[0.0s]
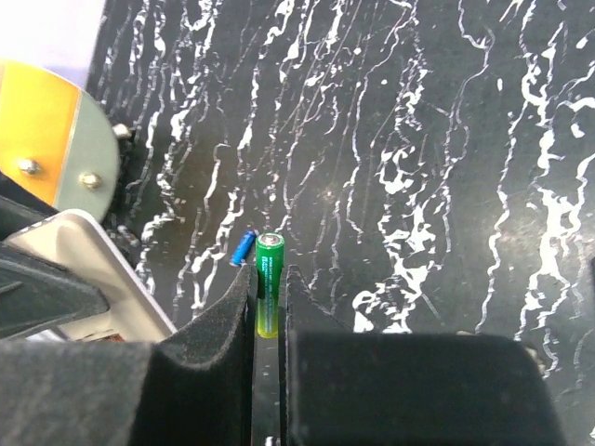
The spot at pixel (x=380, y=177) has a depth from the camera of 37.8cm.
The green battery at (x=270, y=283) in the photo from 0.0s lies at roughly 13.8cm from the camera.
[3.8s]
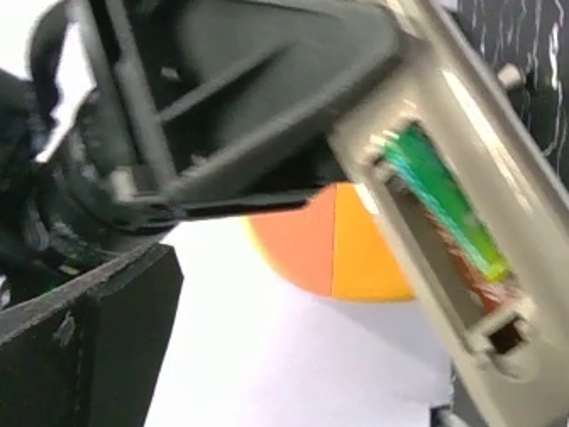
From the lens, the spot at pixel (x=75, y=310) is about 11.4cm away.
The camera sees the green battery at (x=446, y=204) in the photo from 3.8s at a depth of 17.1cm.
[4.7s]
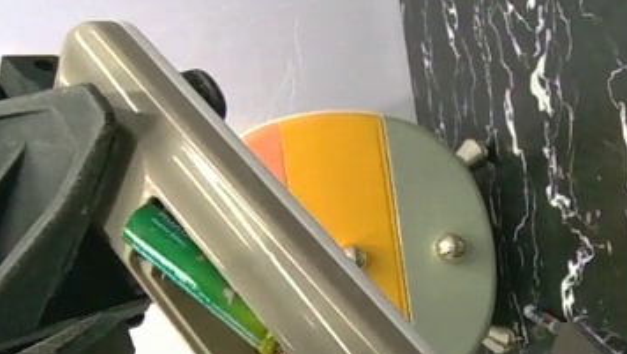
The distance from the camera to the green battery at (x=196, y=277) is 16.3cm.
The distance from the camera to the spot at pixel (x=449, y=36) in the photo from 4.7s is 69.7cm.
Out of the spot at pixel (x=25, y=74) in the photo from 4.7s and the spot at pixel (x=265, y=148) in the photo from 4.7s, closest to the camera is the spot at pixel (x=25, y=74) in the photo from 4.7s.
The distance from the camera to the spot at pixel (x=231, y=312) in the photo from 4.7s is 15.9cm.
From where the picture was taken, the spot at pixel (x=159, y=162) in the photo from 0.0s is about 54.9cm away.
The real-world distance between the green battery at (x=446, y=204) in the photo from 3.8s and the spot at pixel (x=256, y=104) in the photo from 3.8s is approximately 6.6cm.
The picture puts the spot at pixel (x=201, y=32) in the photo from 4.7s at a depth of 79.5cm.
